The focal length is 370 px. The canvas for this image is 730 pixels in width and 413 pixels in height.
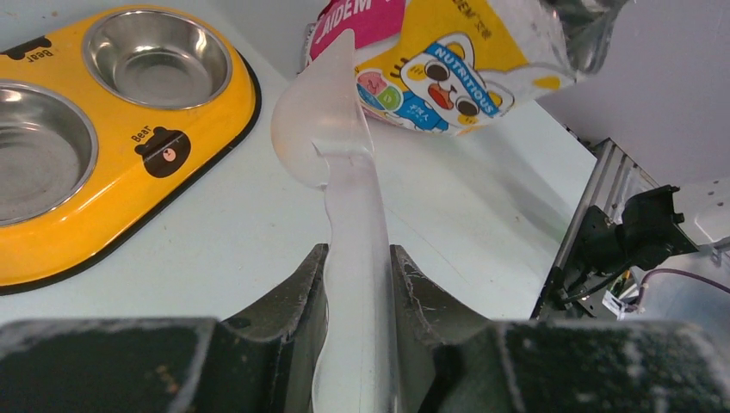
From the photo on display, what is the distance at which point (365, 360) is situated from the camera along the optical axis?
0.330 ft

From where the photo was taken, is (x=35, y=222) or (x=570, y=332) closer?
(x=570, y=332)

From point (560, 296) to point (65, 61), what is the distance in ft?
2.101

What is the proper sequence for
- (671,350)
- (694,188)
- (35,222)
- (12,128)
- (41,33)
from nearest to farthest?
(671,350), (35,222), (12,128), (41,33), (694,188)

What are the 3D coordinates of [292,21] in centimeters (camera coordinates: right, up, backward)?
(-11.4, 28.2, -55.9)

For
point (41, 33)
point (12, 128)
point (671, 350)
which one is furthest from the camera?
point (41, 33)

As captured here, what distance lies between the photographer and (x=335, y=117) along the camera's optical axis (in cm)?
15.8

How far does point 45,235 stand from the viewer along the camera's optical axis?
29.6cm

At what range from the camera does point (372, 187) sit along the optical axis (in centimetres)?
14.5

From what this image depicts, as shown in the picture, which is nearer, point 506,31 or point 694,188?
point 506,31

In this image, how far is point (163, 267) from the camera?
350 millimetres

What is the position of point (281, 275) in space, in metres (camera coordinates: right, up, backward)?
(-0.090, -0.072, -0.390)

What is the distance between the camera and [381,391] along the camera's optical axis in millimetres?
96

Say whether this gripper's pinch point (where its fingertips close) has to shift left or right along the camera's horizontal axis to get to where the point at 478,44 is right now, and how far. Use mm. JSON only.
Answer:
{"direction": "right", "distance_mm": 106}

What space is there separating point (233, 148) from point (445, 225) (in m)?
0.287

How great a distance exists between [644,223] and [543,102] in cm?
39.3

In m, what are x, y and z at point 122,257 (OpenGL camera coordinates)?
(-0.227, -0.047, -0.341)

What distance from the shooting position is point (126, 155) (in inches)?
13.25

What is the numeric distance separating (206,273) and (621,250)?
0.537m

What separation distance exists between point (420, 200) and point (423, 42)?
0.675ft

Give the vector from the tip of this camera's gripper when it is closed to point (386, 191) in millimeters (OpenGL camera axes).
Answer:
(28, 39, -339)

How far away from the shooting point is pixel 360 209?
0.138m

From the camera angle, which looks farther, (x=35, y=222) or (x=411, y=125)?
(x=411, y=125)

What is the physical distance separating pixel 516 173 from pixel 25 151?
2.036 ft

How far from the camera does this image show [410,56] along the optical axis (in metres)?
0.390

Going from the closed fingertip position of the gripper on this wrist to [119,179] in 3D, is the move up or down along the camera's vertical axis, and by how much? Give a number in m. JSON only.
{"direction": "up", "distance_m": 0.043}

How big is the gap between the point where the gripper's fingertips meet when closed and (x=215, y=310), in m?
0.260
